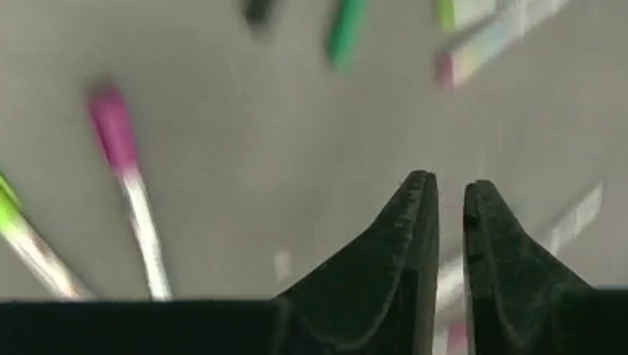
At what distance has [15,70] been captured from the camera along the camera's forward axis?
301 millimetres

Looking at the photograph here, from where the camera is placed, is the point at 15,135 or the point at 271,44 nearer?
the point at 15,135

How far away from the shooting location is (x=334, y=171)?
411 millimetres

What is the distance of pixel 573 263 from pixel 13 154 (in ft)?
1.555

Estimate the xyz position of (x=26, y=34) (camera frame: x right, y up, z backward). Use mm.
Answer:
(-109, 56, -294)

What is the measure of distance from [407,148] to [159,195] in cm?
14.9

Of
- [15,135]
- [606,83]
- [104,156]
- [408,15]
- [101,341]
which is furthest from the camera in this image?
[606,83]

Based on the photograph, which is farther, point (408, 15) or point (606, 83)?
point (606, 83)

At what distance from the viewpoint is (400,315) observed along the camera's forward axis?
0.091m

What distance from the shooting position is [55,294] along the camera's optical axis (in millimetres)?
364

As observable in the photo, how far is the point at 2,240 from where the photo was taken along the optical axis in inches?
13.25

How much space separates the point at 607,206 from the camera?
1.961 ft

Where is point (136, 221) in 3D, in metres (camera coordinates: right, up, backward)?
(-0.080, -0.019, -0.356)

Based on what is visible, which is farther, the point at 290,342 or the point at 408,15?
the point at 408,15

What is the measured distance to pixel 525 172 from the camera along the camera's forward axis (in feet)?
1.666

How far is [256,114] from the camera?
36.6cm

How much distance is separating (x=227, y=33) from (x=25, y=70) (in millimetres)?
83

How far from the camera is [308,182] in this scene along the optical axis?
0.407m

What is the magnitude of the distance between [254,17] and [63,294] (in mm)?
155

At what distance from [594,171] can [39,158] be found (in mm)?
418

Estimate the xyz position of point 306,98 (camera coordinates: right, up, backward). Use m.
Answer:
(-0.002, 0.042, -0.375)

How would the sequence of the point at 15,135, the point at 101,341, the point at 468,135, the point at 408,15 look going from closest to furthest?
the point at 101,341, the point at 15,135, the point at 408,15, the point at 468,135

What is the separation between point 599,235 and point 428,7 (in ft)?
1.124
